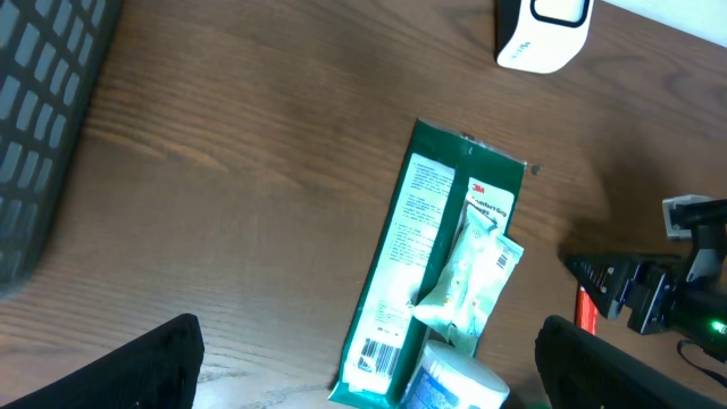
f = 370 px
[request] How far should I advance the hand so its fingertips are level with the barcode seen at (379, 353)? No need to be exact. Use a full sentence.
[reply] Counting only the direction the gripper points, the barcode seen at (379, 353) is ahead of the jaw tips by 19 centimetres.
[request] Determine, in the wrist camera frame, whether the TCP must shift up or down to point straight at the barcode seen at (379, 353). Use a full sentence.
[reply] In the wrist camera image, pointing straight at the barcode seen at (379, 353) requires the gripper to move down.
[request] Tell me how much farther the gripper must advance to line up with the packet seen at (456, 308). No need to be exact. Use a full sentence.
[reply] Along the gripper's pointing direction, the packet seen at (456, 308) lies ahead of the fingertips by 20 centimetres.
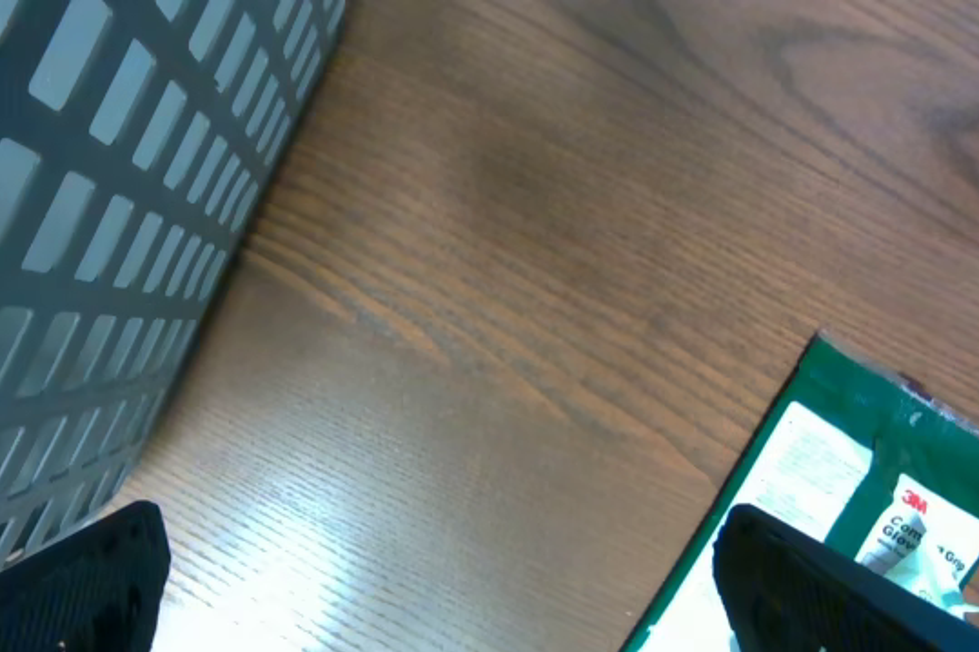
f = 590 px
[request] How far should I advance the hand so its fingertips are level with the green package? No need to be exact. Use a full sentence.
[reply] Counting only the direction the gripper points, the green package is ahead of the jaw tips by 19 centimetres.
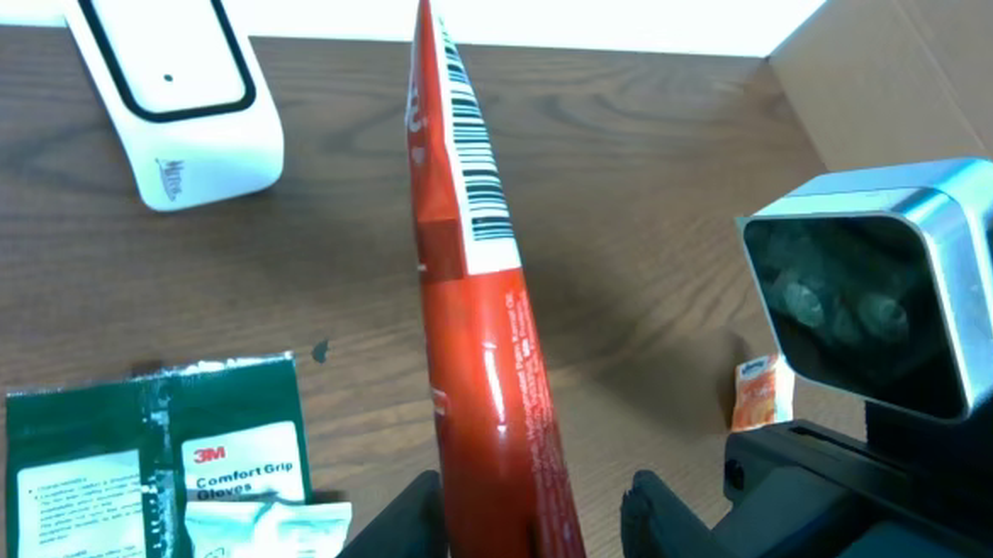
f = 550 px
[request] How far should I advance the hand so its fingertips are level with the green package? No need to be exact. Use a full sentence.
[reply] Counting only the direction the gripper points, the green package is ahead of the jaw tips by 16 centimetres.
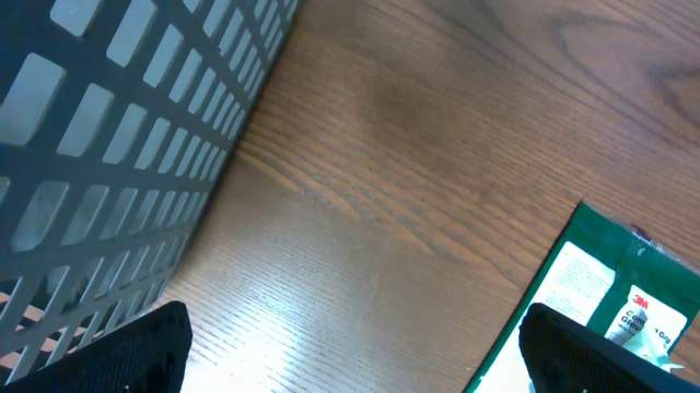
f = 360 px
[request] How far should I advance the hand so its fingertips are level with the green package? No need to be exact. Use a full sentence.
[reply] Counting only the direction the gripper points, the green package is ahead of the jaw tips by 19 centimetres.
